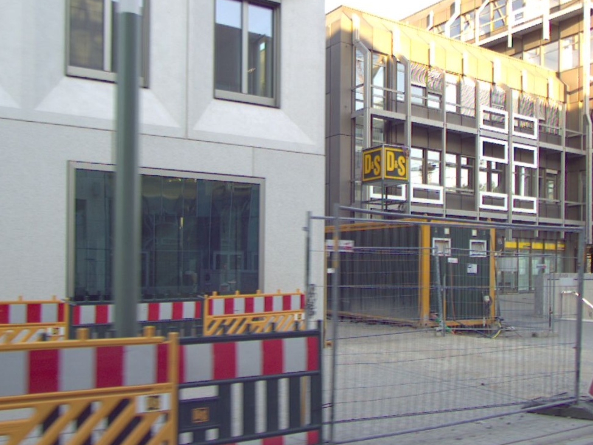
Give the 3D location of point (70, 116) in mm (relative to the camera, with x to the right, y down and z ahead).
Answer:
(-3487, -1571, 9149)

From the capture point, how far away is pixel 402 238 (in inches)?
609

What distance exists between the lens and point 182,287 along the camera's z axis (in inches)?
362

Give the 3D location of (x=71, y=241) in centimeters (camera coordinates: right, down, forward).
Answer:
(-332, 28, 862)

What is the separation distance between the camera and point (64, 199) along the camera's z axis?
9.03 metres

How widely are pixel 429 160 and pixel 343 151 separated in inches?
316

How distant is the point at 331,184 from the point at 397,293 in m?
12.2

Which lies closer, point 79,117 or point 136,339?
point 136,339

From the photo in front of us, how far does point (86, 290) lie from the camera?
821 cm

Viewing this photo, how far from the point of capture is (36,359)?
7869 millimetres

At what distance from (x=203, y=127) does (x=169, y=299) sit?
9.94 ft

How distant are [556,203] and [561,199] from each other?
2.44 m

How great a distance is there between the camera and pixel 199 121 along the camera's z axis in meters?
10.4

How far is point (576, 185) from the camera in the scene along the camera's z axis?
37431 millimetres

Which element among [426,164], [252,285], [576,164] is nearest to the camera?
[252,285]

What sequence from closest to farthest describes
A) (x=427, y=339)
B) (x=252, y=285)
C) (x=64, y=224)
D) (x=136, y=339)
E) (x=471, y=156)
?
(x=136, y=339), (x=64, y=224), (x=252, y=285), (x=427, y=339), (x=471, y=156)

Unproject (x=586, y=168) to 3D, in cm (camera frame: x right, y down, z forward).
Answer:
(1653, -293, 3574)

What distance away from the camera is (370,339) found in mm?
12312

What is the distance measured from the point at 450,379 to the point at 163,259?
452cm

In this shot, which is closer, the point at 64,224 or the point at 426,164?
the point at 64,224

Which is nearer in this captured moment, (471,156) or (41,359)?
(41,359)

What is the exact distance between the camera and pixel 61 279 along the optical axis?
8911mm

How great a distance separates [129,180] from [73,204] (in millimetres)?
5367
